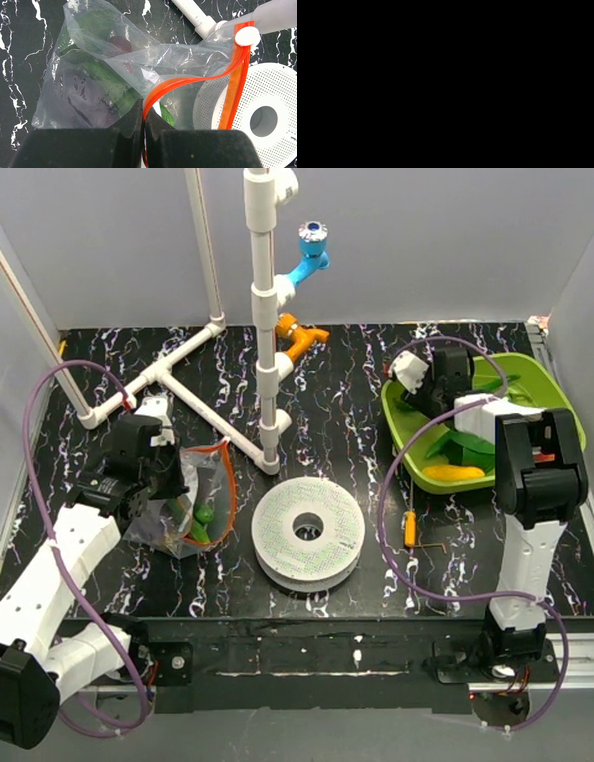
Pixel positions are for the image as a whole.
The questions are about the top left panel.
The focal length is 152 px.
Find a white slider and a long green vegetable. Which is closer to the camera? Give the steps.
White slider: at (247, 36), depth ≈ 12.0 cm
Long green vegetable: at (109, 84), depth ≈ 25.1 cm
Depths: 12.0 < 25.1
Answer: white slider
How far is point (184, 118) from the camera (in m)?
0.30
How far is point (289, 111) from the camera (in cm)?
25.9
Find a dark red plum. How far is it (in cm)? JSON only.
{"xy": [120, 43], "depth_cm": 25.1}
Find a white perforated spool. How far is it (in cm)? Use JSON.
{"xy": [276, 80], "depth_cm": 24.7}
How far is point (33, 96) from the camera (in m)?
0.25
